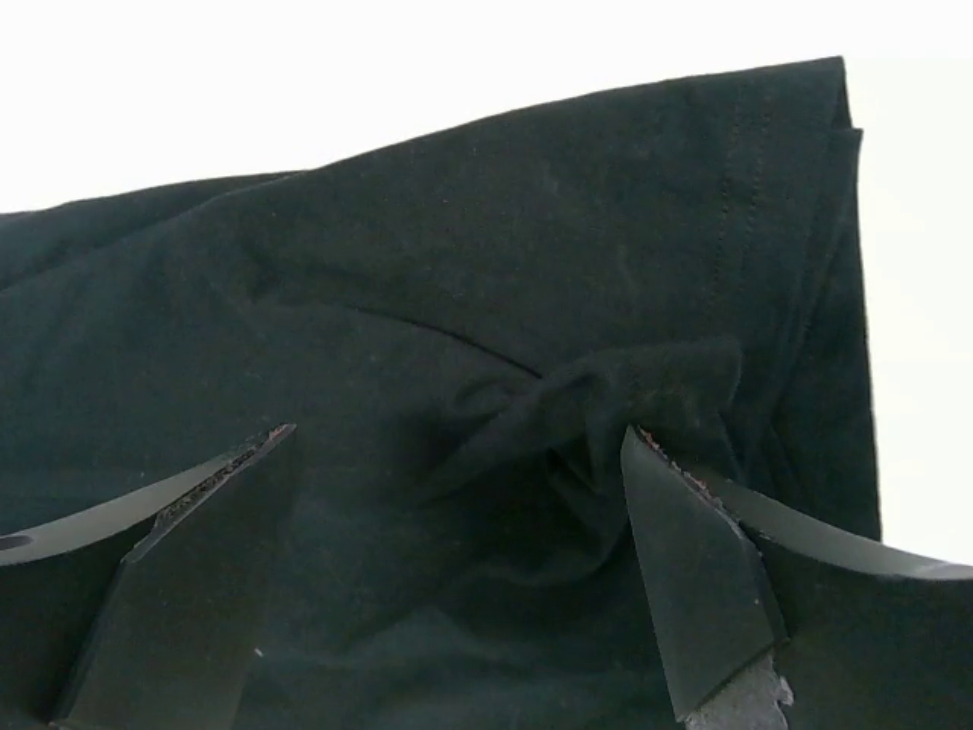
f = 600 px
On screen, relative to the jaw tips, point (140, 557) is lower.
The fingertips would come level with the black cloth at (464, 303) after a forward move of 4 cm.
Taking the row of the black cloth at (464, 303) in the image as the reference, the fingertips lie below it.
